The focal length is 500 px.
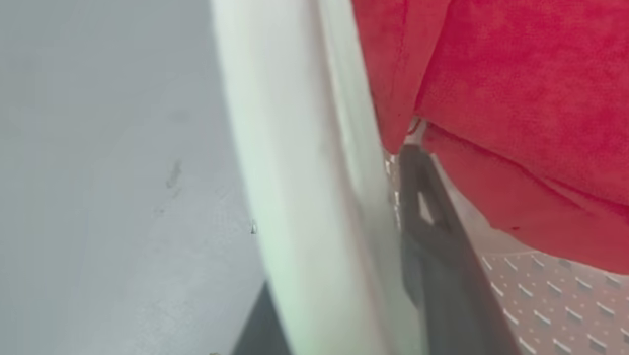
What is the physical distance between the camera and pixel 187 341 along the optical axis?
0.399m

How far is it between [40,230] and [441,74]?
1.131 ft

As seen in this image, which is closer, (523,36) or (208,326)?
(523,36)

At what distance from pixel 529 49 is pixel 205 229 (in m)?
0.282

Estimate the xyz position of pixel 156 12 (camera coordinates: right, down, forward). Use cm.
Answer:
(-11.8, -12.4, 38.3)

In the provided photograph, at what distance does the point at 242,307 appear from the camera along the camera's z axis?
0.389 m

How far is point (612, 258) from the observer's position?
18.4 centimetres

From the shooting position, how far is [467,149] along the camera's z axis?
188 mm

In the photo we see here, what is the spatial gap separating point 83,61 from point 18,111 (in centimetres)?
6.1

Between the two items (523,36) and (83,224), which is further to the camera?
(83,224)

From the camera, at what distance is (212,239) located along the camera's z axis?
0.388 metres

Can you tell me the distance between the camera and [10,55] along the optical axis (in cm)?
39.8

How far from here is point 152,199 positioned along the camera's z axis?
39.1 cm

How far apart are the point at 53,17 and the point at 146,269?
0.660 feet

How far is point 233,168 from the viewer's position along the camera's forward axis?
0.380m

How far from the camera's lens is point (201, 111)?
38.1 centimetres

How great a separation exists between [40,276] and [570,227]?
37.9cm

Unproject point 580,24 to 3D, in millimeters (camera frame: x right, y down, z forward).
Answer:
(96, -55, 163)

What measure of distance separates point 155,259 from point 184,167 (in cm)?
7.1

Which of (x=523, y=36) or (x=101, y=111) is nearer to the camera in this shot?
(x=523, y=36)

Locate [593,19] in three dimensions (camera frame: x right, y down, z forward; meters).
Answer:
(0.100, -0.057, 0.162)
